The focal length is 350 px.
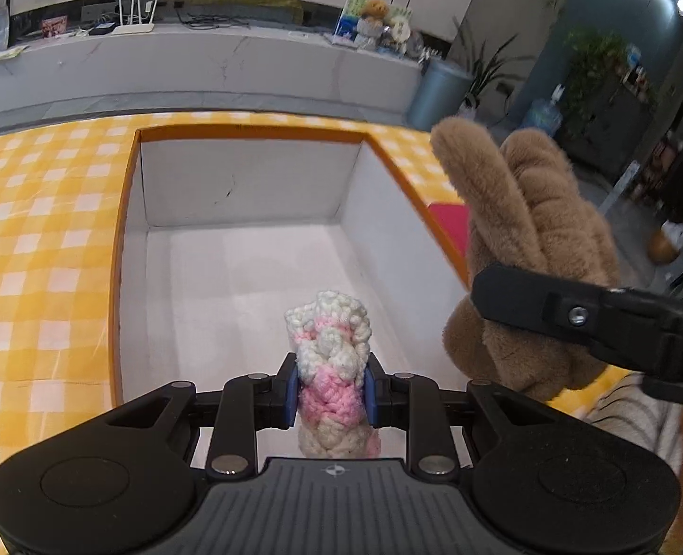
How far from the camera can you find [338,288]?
327mm

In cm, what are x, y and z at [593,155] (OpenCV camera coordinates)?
(229.9, -110.5, 247.4)

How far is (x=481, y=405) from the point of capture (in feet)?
0.266

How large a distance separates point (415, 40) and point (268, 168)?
6.300ft

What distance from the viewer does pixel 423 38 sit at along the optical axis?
1715mm

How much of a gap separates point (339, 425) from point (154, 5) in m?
1.883

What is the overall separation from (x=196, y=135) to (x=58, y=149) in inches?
11.28

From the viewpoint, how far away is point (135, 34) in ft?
3.504

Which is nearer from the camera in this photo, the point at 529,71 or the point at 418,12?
the point at 418,12

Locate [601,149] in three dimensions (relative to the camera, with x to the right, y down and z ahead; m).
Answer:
(2.387, -1.166, 2.423)

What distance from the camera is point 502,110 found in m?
2.299

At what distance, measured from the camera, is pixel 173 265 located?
291mm

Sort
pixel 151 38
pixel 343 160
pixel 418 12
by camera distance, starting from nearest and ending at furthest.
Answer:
1. pixel 343 160
2. pixel 151 38
3. pixel 418 12

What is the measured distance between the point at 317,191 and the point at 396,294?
0.428 feet

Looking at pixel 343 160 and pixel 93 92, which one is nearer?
pixel 343 160

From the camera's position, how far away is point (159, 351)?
24.0 centimetres

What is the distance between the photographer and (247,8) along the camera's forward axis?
136.0 cm
